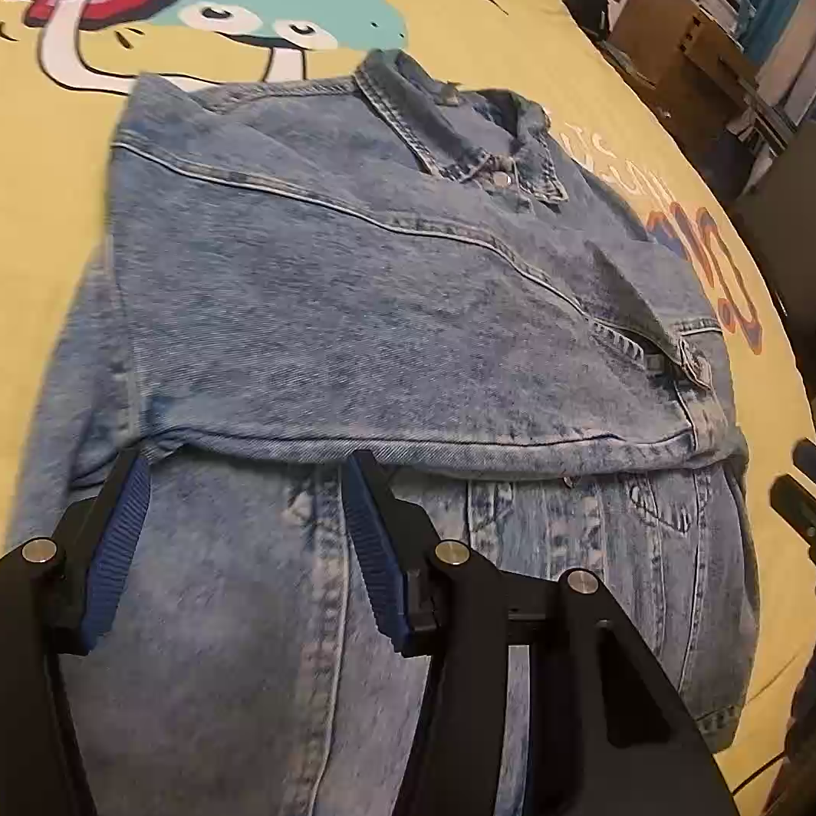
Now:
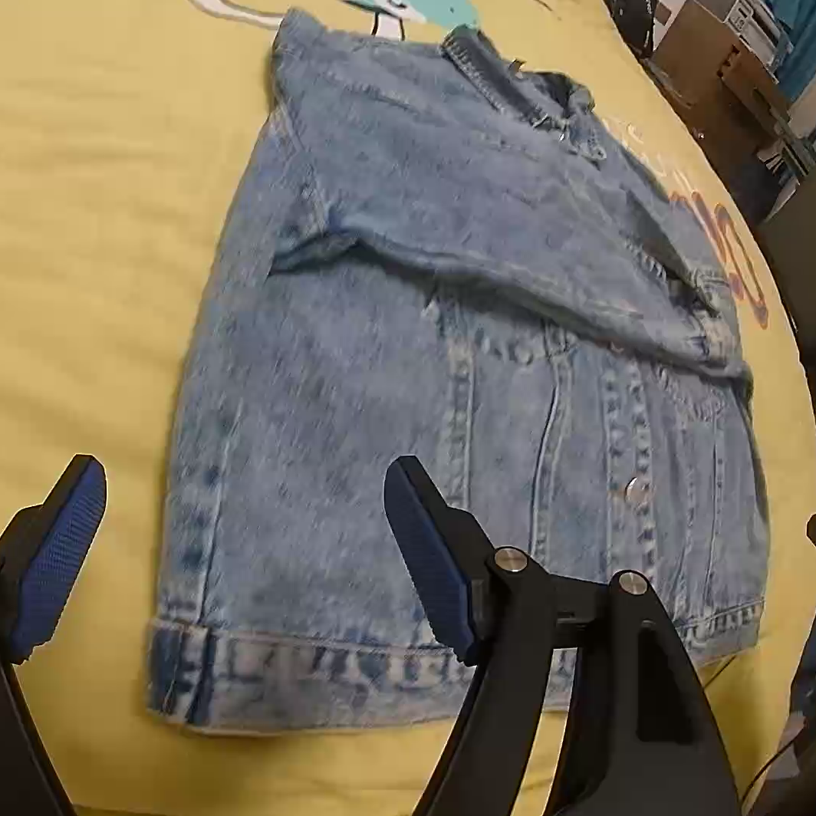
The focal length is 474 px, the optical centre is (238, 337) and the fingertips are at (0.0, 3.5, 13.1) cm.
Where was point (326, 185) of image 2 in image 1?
[148, 358]
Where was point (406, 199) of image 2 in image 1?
[265, 354]
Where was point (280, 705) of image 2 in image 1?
out of view
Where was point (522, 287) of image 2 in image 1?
[430, 460]
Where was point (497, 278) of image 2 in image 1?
[391, 456]
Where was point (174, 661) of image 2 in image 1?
out of view
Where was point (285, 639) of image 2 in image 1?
out of view
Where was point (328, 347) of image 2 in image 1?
[149, 586]
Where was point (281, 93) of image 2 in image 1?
[109, 211]
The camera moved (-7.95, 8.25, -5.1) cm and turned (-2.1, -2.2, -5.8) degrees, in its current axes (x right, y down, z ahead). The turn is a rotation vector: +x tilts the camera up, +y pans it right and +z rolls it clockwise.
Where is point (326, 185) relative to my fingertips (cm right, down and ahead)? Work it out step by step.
Match in image 1: (148, 358)
Lens distortion: small
Without the rotation = (148, 358) rotated by (2.1, 2.2, 5.8) degrees = (166, 332)
Parallax in x = 166 - 326 = -160 px
Pixels from centre = 166 - 238 = -72 px
Depth = (focal length * move right - pixels from centre * move ahead) / parallax = (474 * (-7.95) - (-72) * (-5.1)) / (-160) = (-3768.3 - 367.2) / (-160) = -4135.5 / (-160) = 25.8 cm
Right of the camera: about 5.0 cm
Down from the camera: about -8.7 cm
Offset = (right, down, depth) - fingertips = (5.0, -8.7, 25.8) - (0.0, 3.5, 13.1) = (5.0, -12.2, 12.7) cm
If I closed now, would that point be between the fingertips? no
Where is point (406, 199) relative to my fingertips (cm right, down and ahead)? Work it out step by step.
Match in image 1: (265, 354)
Lens distortion: too large to triangulate
Estimated depth: about 25.4 cm
Right of the camera: about 9.7 cm
Down from the camera: about -8.0 cm
Offset = (right, down, depth) - fingertips = (9.7, -8.0, 25.4) - (0.0, 3.5, 13.1) = (9.7, -11.5, 12.3) cm
If I closed now, would that point be between the fingertips? no
